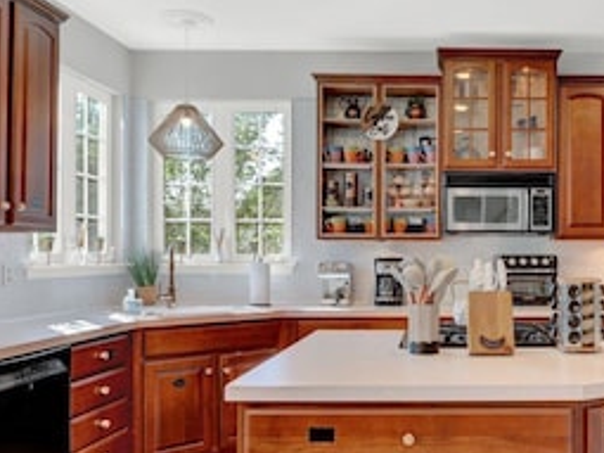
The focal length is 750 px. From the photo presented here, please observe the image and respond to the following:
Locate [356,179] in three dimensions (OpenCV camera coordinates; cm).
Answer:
(39, -32, 512)

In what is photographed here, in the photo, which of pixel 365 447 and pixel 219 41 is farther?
pixel 219 41

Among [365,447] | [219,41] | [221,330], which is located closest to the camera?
[365,447]

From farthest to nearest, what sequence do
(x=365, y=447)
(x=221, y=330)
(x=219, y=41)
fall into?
(x=219, y=41) → (x=221, y=330) → (x=365, y=447)

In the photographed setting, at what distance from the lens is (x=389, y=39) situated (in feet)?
16.2

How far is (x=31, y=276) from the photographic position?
4.33m

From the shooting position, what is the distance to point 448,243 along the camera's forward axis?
201 inches

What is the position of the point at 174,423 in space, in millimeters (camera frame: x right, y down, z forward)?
(-657, 1072, 4286)

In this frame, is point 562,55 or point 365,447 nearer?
point 365,447

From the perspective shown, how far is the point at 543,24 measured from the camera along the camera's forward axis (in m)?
4.40

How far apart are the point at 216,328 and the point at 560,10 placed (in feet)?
8.75

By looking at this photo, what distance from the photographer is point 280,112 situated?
544 centimetres

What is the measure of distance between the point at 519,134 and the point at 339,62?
4.50 ft

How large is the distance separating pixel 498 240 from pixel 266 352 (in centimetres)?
174

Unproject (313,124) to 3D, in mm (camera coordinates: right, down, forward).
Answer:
(117, -706, 5360)

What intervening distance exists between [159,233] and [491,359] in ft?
11.8

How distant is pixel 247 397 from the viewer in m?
2.02

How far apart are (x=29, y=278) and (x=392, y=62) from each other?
2.60 metres

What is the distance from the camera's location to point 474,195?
15.8ft

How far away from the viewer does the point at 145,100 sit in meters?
5.57

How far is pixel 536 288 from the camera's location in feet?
15.9

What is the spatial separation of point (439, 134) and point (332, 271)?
3.91 feet

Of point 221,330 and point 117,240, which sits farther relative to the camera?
point 117,240
